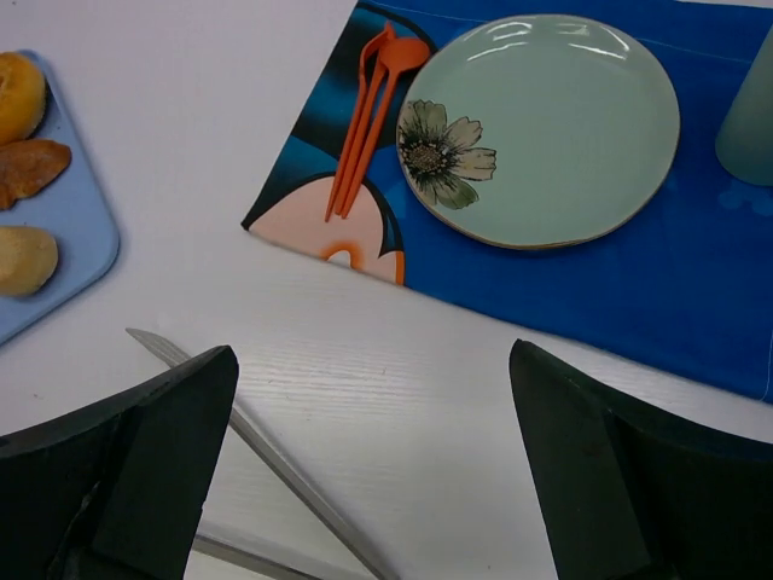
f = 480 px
### Which horizontal direction in the frame leads the plate seen at [538, 126] to the light blue tray seen at [70, 208]?
Left

### Which sideways move, left or right, gets the gripper away from the bread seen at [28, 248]?
Right

### What vertical direction in the picture is the bread from the plate seen at [538, 126], up or down?
Down

